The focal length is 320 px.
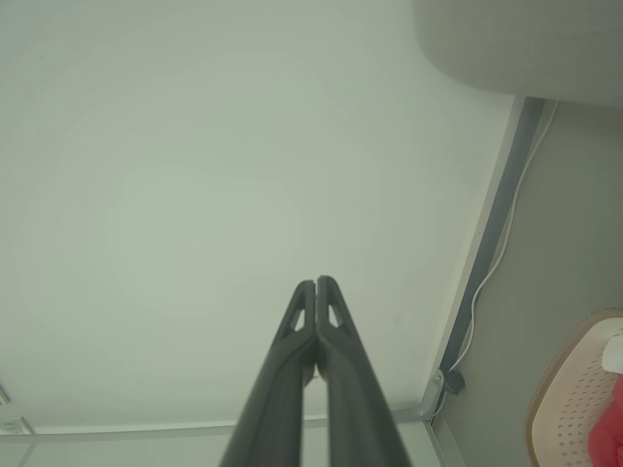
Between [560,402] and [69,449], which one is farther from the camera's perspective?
[69,449]

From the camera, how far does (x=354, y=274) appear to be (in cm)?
77.6

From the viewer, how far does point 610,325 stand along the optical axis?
351 millimetres

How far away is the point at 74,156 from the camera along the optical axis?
0.599 m

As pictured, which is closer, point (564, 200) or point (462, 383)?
point (564, 200)

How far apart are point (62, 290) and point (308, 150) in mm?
636

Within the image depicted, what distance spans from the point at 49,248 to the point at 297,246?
0.526 metres

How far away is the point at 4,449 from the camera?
86.4 cm

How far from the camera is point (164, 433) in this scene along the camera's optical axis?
0.937 metres

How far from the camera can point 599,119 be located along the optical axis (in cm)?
52.3

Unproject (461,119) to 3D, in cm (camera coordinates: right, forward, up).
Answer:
(30.0, 65.5, 22.9)

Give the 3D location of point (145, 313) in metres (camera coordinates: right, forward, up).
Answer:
(-0.403, 0.761, -0.194)

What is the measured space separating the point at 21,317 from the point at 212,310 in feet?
1.469

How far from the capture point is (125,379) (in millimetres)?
837

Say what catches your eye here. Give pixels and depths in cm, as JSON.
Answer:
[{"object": "basket", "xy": [560, 383], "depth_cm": 40.6}]

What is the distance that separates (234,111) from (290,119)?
0.102 metres

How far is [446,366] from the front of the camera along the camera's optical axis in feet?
3.064
